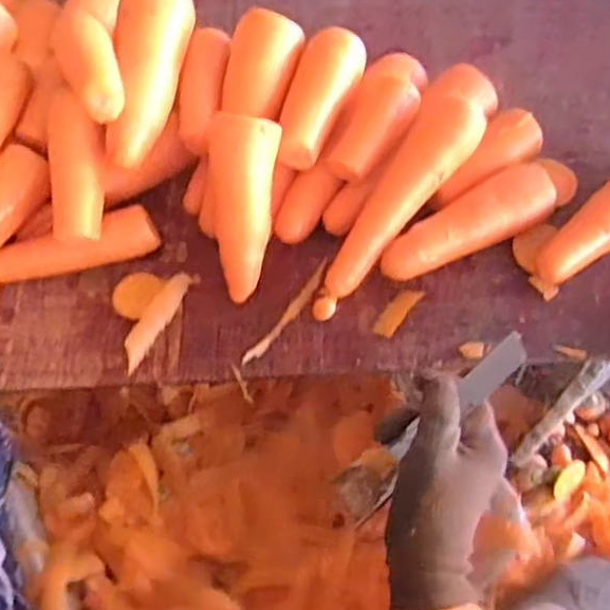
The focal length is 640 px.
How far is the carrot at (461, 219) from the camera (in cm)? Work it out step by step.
Edge pixels: (381, 272), (551, 180)
True span ≈ 16.2 cm
Span in the image = √((551 - 381)² + (272 - 180)²) = 193 px
Depth = focal length × true span / span in the image = 640 × 16.2 / 193 = 53.7 cm
